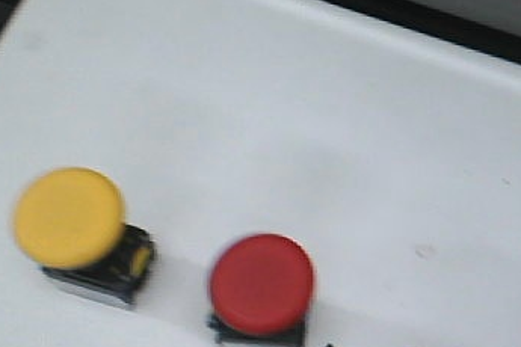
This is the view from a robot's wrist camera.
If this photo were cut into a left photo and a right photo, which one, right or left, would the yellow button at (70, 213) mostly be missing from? right
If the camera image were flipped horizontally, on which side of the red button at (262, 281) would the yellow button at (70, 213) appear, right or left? right
